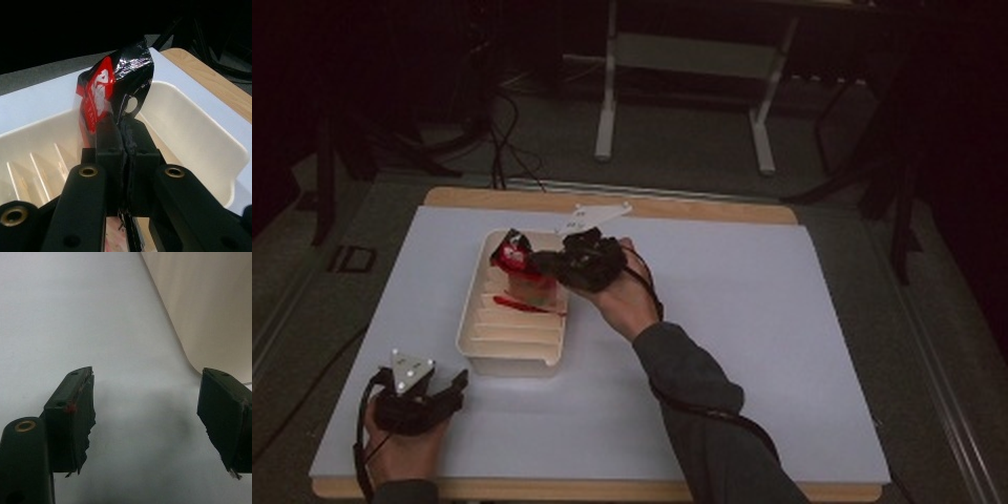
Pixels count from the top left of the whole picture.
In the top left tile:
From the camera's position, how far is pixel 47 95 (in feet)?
1.230

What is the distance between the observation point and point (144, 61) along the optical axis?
0.109 metres

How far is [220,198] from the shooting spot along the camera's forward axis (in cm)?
23.5

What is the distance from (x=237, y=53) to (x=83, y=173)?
1636 millimetres

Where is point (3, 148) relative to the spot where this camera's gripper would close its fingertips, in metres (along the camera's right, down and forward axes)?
(-0.112, 0.016, 0.096)

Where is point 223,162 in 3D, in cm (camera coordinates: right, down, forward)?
(9.2, 3.5, 23.4)

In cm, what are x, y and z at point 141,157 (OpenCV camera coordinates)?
(0.5, 1.1, 7.8)

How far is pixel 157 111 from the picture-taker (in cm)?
29.0

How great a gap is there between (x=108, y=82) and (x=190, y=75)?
386 millimetres

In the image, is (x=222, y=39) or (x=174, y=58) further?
(x=222, y=39)

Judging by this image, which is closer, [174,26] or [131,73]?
[131,73]

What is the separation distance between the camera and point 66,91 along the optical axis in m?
0.385

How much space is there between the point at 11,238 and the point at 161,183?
4.3cm

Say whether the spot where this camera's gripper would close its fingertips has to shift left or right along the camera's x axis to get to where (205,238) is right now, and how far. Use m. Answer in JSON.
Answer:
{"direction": "right", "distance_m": 0.023}

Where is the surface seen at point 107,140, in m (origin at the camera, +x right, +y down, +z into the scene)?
(-0.007, 0.005, 0.085)

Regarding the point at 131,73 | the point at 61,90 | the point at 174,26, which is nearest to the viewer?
the point at 131,73

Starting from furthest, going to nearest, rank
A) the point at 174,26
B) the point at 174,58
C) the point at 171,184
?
the point at 174,26 > the point at 174,58 > the point at 171,184

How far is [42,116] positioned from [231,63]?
1.517 m

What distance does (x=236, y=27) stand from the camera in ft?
4.519

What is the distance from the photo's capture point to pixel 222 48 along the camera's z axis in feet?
4.820

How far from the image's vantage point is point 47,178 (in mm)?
266

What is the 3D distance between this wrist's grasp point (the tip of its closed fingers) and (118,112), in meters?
0.013

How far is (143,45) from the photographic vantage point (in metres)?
0.112

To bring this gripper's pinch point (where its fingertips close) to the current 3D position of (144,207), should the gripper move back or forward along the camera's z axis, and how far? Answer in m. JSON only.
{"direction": "back", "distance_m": 0.029}

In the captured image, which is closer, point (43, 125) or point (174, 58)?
point (43, 125)

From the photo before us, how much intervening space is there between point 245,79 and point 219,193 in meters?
1.453

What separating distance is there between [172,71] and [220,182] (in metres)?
0.250
